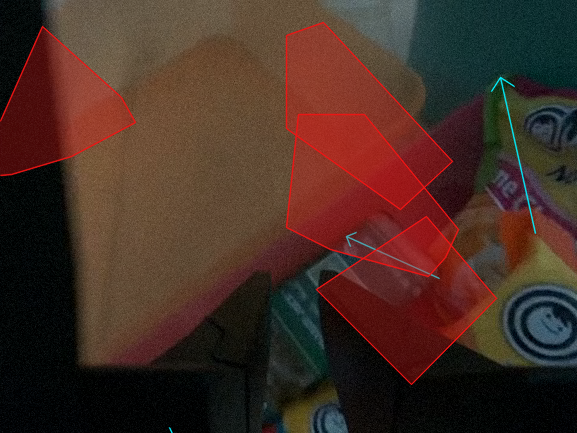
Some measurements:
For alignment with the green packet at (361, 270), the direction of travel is right.
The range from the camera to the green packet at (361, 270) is 0.16 meters.
